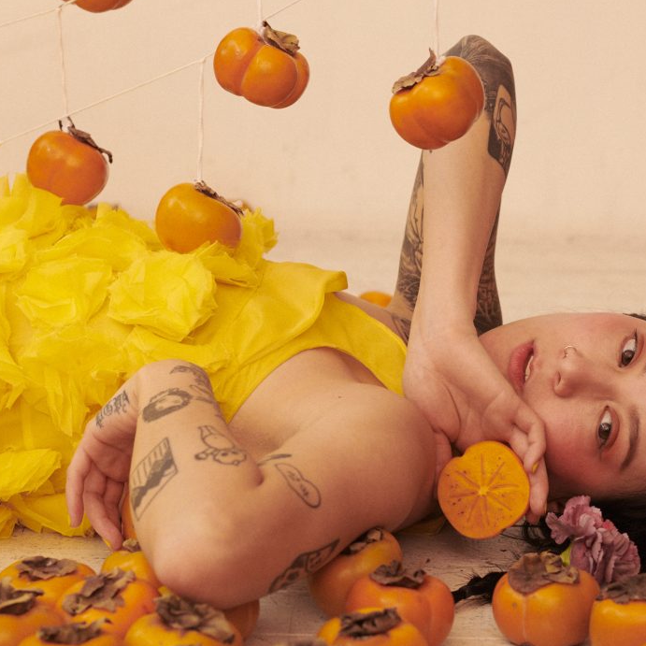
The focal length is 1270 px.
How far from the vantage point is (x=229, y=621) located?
1339 mm

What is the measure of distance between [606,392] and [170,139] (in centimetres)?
347

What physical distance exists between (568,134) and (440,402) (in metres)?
3.35

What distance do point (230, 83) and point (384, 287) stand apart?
6.84 feet

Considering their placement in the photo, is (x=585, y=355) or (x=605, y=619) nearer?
(x=605, y=619)

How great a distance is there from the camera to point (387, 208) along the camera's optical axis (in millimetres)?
4848

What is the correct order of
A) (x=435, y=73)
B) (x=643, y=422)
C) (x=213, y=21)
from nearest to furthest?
1. (x=435, y=73)
2. (x=643, y=422)
3. (x=213, y=21)

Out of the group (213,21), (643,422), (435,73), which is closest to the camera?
(435,73)

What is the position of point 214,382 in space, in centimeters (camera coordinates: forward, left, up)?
(162, 14, -8)

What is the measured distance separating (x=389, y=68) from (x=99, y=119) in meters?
1.10

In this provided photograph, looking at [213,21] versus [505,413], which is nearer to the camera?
[505,413]

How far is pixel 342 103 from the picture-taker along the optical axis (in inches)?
192

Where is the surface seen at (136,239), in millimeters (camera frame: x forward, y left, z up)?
(1822, 265, 118)

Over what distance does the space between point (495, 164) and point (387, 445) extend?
1.98 ft

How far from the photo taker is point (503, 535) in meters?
1.83

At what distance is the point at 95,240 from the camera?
5.86 feet

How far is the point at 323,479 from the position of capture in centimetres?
139

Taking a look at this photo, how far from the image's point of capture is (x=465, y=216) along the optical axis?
5.94 ft

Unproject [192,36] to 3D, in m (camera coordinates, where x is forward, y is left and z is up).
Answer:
(4.78, 0.49, 1.06)

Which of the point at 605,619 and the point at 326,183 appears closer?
the point at 605,619

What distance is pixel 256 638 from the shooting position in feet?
4.62

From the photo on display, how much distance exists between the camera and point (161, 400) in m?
1.47

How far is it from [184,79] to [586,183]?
5.10 ft
